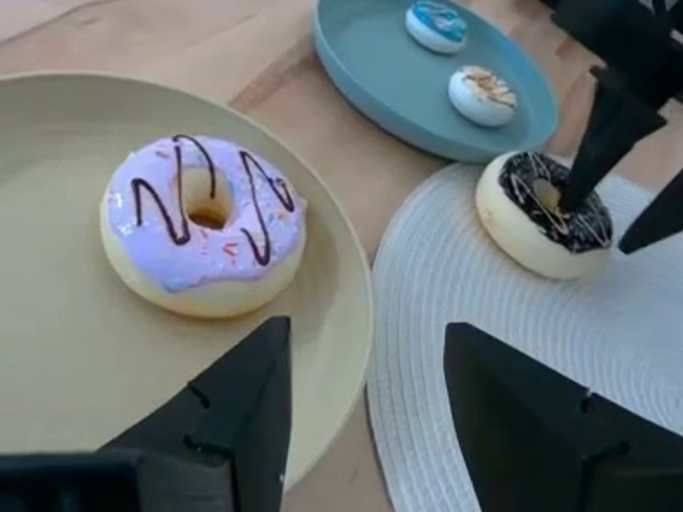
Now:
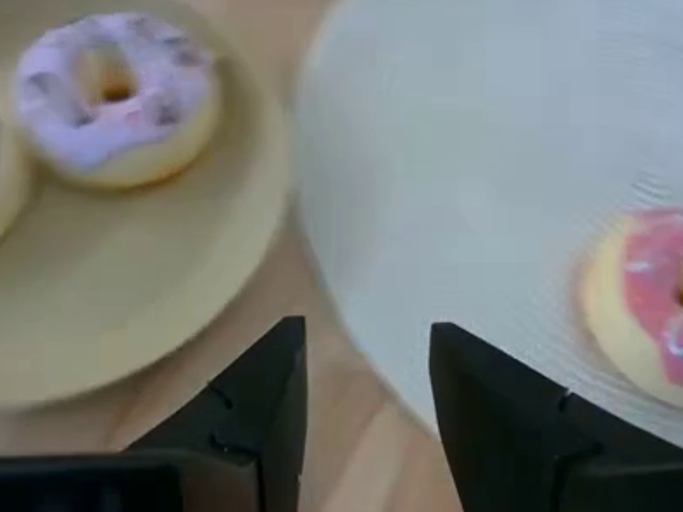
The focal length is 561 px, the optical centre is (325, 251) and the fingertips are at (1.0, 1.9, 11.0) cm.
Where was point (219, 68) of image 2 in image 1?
[306, 218]
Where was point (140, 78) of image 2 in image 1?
[236, 210]
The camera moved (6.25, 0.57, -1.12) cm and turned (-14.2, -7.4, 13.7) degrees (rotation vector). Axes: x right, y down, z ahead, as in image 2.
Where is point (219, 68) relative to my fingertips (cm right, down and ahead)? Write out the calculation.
In image 1: (306, 218)
Lens distortion: small
With the camera's turn undone = (306, 218) rotated by (14.2, 7.4, -13.7) degrees = (354, 71)
Parallax in x = 354 - 219 = 135 px
Pixels from centre = 354 - 325 = 29 px
Depth = (focal length * move right - pixels from centre * move ahead) / parallax = (561 * 6.25 - 29 * (-1.12)) / 135 = (3506.25 - (-32.48)) / 135 = 3538.73 / 135 = 26.2 cm
Right of the camera = (x - centre x) * depth / focal length = (219 - 325) * 26.2 / 561 = -5.0 cm
Down from the camera = (y - centre y) * depth / focal length = (68 - 251) * 26.2 / 561 = -8.5 cm
Offset = (right, down, depth) - fingertips = (-5.0, -8.5, 26.2) - (1.0, 1.9, 11.0) = (-6.0, -10.4, 15.2) cm
Would closing now pinch that exact spot? no
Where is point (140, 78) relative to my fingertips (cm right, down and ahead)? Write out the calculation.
In image 1: (236, 210)
Lens distortion: small
With the camera's turn undone = (236, 210) rotated by (14.2, 7.4, -13.7) degrees = (282, 82)
Parallax in x = 282 - 140 = 142 px
Pixels from centre = 282 - 325 = -43 px
Depth = (focal length * move right - pixels from centre * move ahead) / parallax = (561 * 6.25 - (-43) * (-1.12)) / 142 = (3506.25 - 48.16) / 142 = 3458.09 / 142 = 24.4 cm
Right of the camera = (x - centre x) * depth / focal length = (140 - 325) * 24.4 / 561 = -8.0 cm
Down from the camera = (y - centre y) * depth / focal length = (78 - 251) * 24.4 / 561 = -7.5 cm
Offset = (right, down, depth) - fingertips = (-8.0, -7.5, 24.4) - (1.0, 1.9, 11.0) = (-9.0, -9.4, 13.4) cm
Would closing now pinch that exact spot? no
